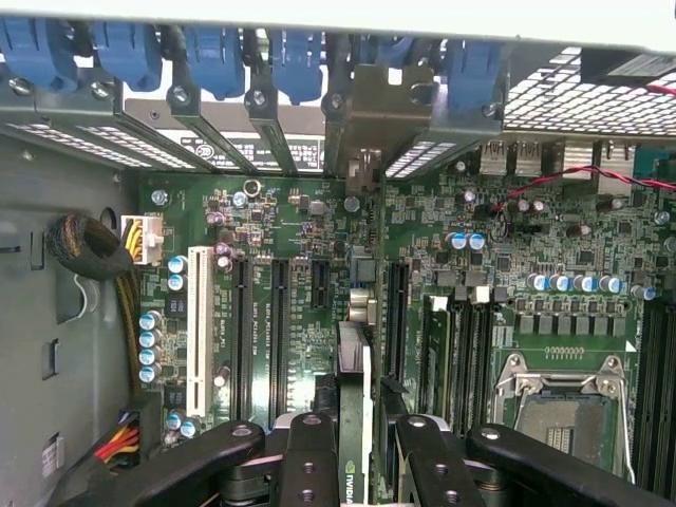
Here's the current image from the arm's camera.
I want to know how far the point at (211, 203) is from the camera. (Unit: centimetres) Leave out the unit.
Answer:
21.7
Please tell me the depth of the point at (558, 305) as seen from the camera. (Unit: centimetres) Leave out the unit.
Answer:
22.6
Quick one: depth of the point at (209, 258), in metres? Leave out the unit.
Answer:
0.210
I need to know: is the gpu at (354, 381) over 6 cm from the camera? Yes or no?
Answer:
yes
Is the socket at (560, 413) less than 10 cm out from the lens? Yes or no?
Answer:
no
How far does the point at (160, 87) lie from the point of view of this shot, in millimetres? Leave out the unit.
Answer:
106
